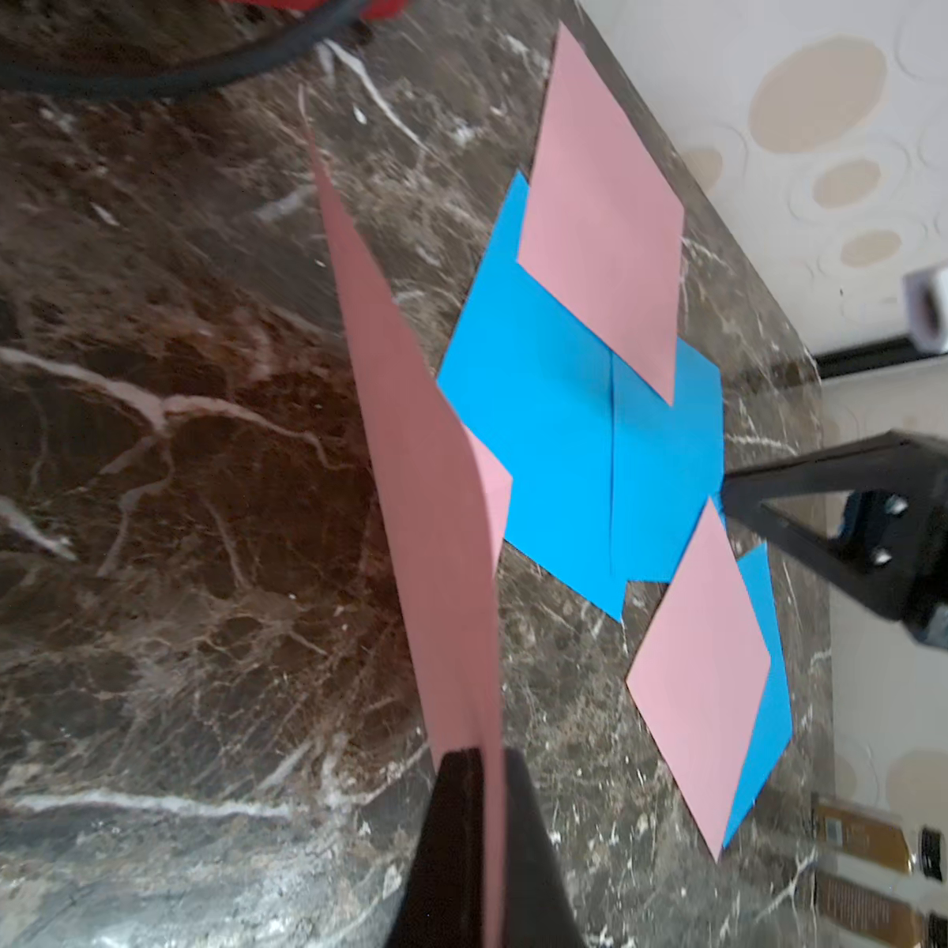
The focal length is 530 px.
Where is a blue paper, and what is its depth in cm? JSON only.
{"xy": [524, 377], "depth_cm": 30.2}
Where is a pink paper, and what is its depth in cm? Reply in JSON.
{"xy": [604, 215], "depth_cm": 38.1}
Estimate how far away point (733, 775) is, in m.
0.44
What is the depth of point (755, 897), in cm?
45.2
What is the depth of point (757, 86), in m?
0.47
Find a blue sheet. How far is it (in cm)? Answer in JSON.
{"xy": [773, 722], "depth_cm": 51.5}
